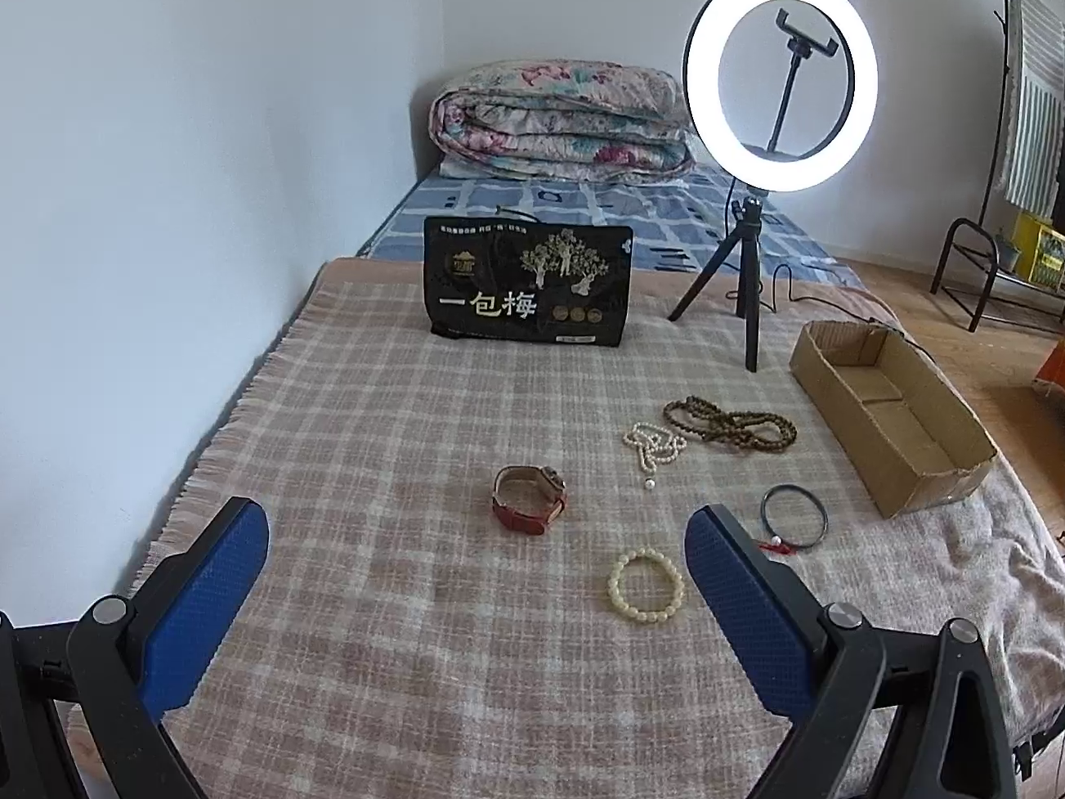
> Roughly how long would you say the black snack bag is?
Around 0.237 metres.
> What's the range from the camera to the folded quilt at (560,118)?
Around 1.188 metres.
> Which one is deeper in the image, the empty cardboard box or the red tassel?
The empty cardboard box.
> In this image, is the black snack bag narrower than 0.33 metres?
Yes.
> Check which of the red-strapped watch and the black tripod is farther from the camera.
The black tripod.
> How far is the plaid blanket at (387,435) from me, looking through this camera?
Around 0.463 metres.
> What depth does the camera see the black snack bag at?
Around 0.570 metres.
